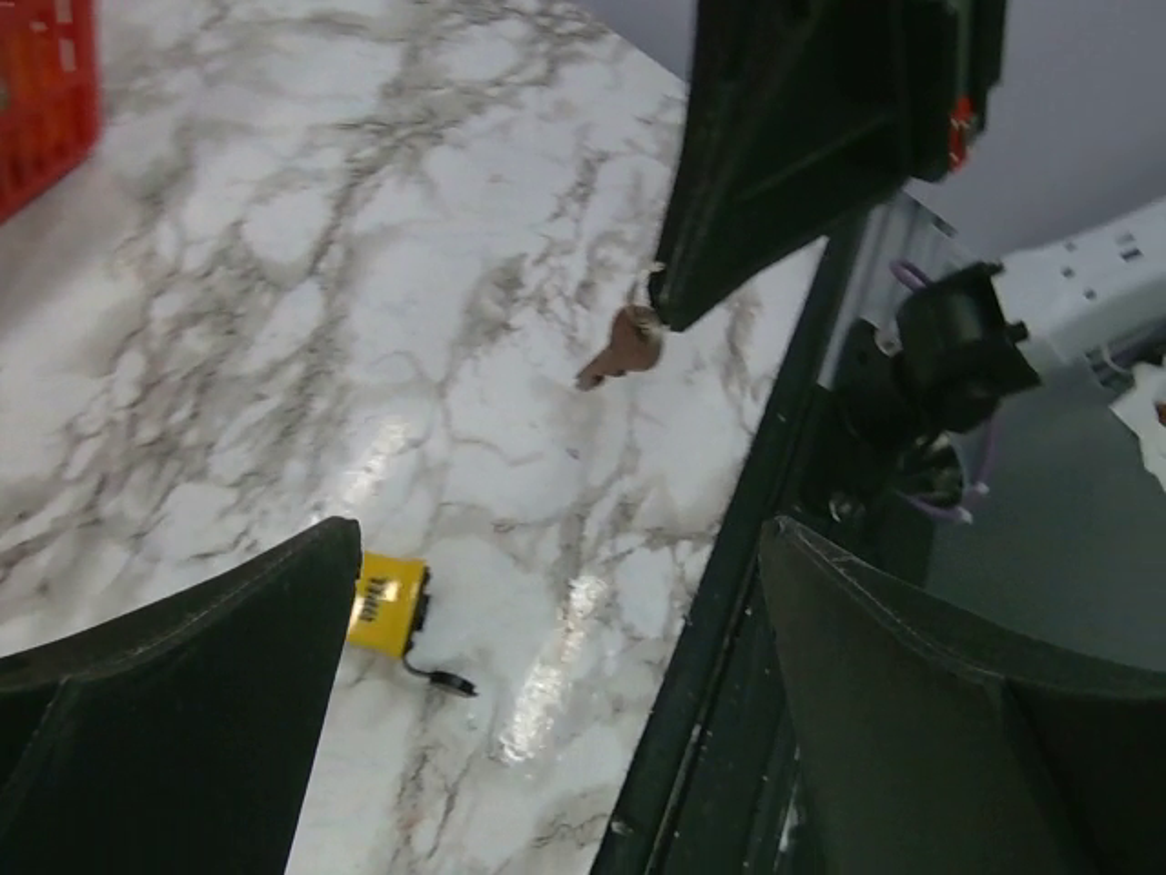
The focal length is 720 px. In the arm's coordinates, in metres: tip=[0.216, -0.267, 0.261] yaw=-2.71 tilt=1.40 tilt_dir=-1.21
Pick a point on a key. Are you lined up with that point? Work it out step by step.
Key: pixel (633, 350)
Where the gripper would land if it went straight down: (393, 711)
Gap right in the picture ~ 0.030 m
Gap up in the picture ~ 0.069 m
Picture right, in the arm's axes = (cos(yaw), sin(yaw)) = (cos(-2.71), sin(-2.71)) = (-0.908, -0.418)
Picture up, in the arm's axes = (-sin(yaw), cos(yaw)) = (0.418, -0.908)
Move = gap right * picture right + gap up * picture up = 0.030 * (-0.908, -0.418) + 0.069 * (0.418, -0.908) = (0.002, -0.075) m
New position = tip + move = (0.216, -0.267) + (0.002, -0.075) = (0.218, -0.342) m
Length of the move = sqrt(0.002**2 + (-0.075)**2) = 0.075 m
Lined up (within 0.02 m)? 0.075 >= 0.02, so no
